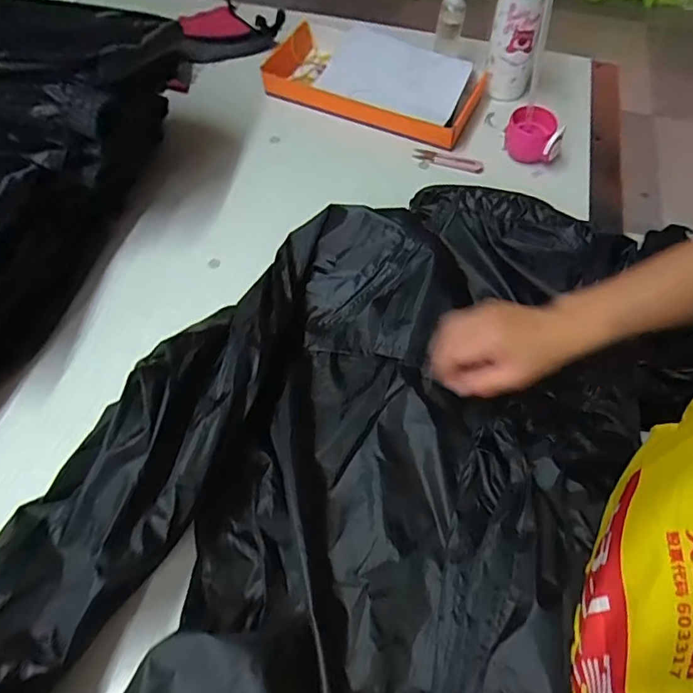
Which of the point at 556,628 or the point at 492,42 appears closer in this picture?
the point at 556,628

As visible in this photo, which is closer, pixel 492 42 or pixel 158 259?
pixel 158 259

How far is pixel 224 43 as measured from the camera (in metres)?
0.907

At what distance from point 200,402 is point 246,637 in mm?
193

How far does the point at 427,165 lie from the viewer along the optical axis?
2.381ft

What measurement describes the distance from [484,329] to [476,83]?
54.1 cm

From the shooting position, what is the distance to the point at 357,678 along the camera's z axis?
1.213 ft

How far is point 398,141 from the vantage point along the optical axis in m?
0.757

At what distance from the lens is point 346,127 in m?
0.772

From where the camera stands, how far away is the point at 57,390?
0.573m

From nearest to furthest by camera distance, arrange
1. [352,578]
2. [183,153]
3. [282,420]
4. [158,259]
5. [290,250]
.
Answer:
[352,578]
[282,420]
[290,250]
[158,259]
[183,153]

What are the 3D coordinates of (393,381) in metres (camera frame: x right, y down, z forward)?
(0.051, 0.038, 0.517)

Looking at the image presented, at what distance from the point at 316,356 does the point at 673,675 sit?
426mm

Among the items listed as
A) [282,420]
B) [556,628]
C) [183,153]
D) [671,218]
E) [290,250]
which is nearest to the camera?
[556,628]

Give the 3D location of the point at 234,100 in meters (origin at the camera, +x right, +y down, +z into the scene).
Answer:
(-0.160, -0.361, 0.788)

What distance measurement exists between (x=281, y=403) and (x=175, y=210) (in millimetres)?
332

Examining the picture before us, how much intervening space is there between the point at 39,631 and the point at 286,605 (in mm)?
173

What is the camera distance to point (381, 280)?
57.6 cm

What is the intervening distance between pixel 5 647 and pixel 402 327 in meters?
0.421

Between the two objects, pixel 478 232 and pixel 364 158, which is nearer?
pixel 478 232

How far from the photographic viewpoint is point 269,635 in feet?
1.222

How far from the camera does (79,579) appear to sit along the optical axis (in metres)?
0.390

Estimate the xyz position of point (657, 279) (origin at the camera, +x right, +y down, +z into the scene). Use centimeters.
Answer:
(24.8, -5.4, 37.5)
